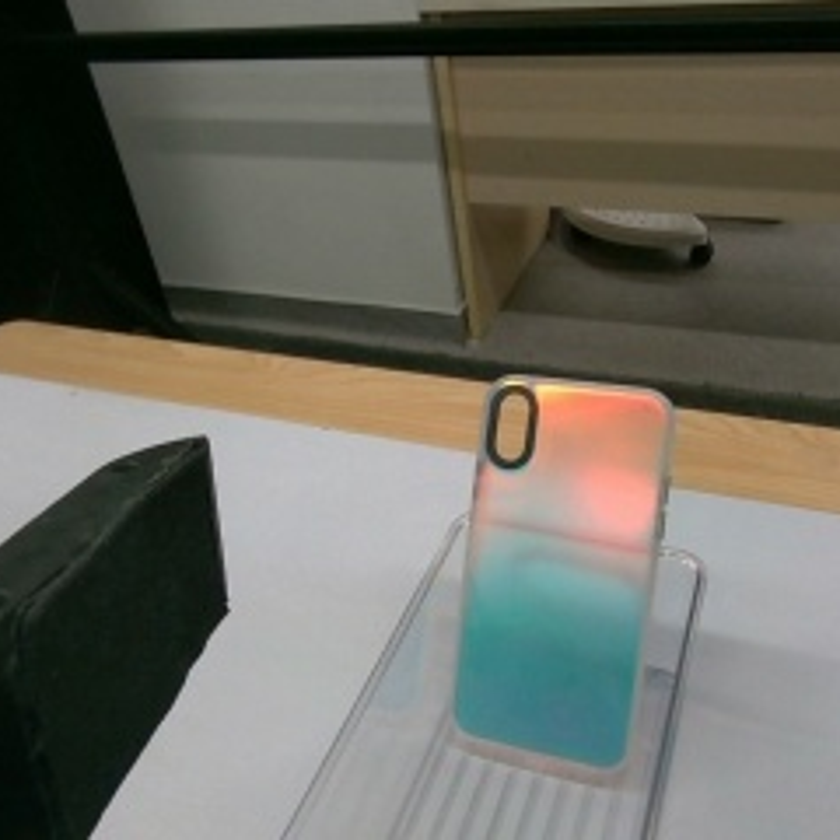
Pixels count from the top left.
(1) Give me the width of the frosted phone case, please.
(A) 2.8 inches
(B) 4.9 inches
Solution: (A) 2.8 inches
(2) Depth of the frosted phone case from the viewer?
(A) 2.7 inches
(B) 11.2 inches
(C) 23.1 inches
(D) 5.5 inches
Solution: (B) 11.2 inches
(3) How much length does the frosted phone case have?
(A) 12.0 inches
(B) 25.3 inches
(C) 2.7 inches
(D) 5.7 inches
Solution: (D) 5.7 inches
